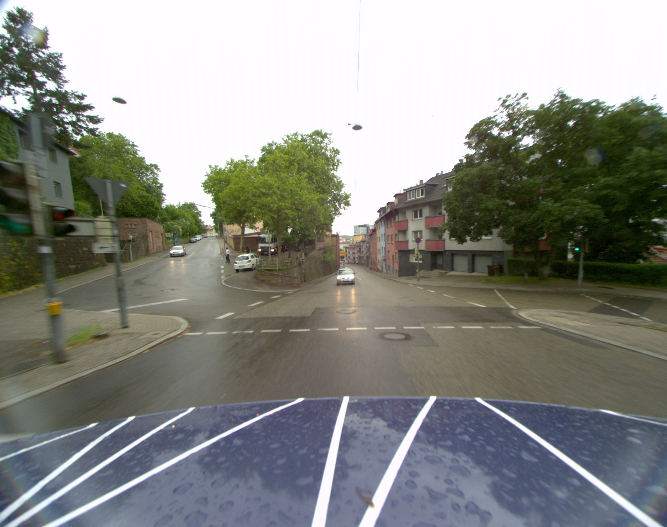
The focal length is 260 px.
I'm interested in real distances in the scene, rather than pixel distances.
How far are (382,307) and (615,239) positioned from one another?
887 inches

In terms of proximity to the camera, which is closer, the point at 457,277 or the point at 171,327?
the point at 171,327

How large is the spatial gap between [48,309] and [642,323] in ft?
53.5

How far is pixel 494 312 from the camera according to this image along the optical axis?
907 cm

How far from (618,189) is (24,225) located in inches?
793

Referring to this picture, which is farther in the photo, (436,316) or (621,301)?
(621,301)

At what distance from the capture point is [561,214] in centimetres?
1302

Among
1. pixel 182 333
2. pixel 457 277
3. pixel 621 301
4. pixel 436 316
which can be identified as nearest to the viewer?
pixel 182 333

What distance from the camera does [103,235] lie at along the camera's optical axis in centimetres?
696

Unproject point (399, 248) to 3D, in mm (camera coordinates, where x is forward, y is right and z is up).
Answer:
(35235, 9266, 2134)

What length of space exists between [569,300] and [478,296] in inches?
175

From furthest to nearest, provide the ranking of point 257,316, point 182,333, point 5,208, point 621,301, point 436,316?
point 621,301
point 257,316
point 436,316
point 182,333
point 5,208

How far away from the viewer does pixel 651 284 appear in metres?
13.8

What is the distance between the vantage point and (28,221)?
4.15 m

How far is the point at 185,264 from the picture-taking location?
2900 centimetres

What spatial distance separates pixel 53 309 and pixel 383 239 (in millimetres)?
53233

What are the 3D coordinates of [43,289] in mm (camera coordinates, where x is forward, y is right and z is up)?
(4486, -4735, -423)

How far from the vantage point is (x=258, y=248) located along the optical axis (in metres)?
40.6

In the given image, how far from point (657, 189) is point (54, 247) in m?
20.9

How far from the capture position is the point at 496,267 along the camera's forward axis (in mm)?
21977

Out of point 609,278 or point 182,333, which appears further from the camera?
point 609,278

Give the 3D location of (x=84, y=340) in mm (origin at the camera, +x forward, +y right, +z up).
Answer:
(6163, -5668, -1754)

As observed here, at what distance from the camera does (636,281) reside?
1430 centimetres
